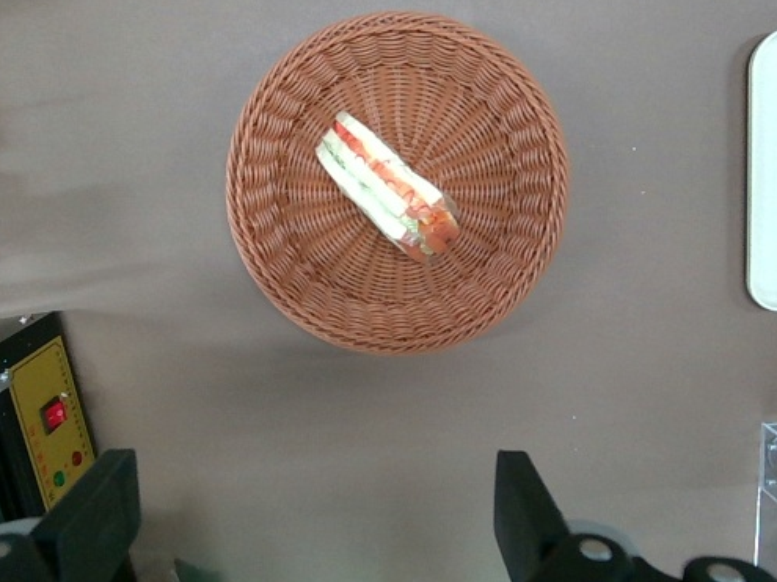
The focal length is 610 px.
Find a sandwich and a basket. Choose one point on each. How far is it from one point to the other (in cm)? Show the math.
Sandwich: at (386, 185), depth ≈ 46.8 cm
Basket: at (284, 258), depth ≈ 55.9 cm
Gap across the image ≈ 10.6 cm
Depth gap = 55.9 - 46.8 = 9.1 cm
Total distance = √(gap across the image² + depth gap²) = √(10.6² + 9.1²) = 14.0 cm
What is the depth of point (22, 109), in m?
0.558
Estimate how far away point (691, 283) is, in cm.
59.5
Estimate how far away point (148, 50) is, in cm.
54.8
